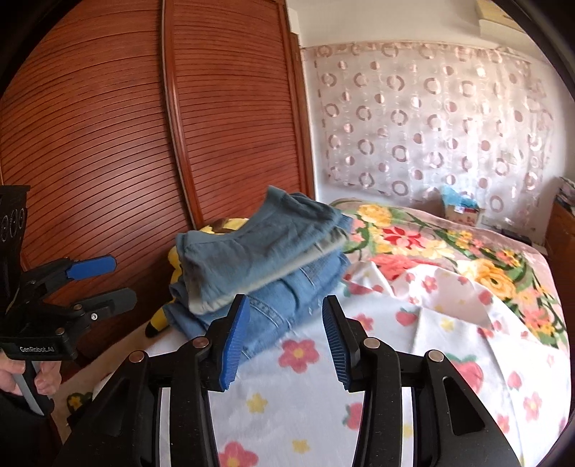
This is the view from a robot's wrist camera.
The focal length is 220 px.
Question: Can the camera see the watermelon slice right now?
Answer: No.

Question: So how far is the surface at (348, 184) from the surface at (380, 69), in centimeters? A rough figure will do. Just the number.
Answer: 117

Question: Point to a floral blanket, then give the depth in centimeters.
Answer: (431, 244), 87 centimeters

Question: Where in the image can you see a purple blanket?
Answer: No purple blanket in view.

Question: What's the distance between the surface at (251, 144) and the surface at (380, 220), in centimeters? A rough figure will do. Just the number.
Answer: 74

